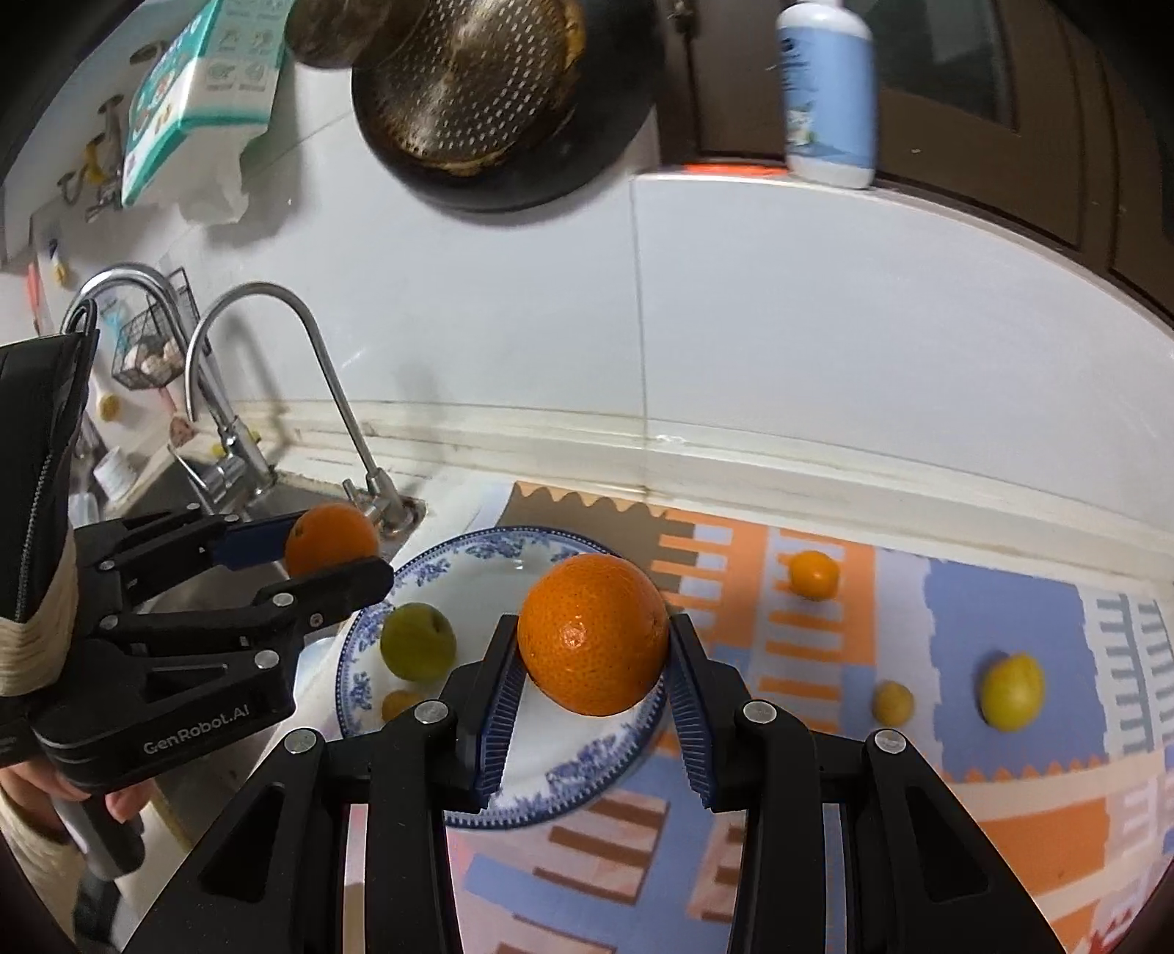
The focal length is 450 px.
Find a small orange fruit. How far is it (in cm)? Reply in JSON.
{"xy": [593, 624], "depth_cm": 9.5}
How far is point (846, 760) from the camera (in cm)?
6.2
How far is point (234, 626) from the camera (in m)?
0.093
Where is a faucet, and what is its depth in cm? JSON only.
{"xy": [393, 511], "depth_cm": 38.5}
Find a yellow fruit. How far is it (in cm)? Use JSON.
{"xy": [813, 571], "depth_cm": 26.7}
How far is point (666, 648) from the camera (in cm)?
10.3
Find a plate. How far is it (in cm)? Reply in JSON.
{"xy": [564, 756], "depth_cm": 21.4}
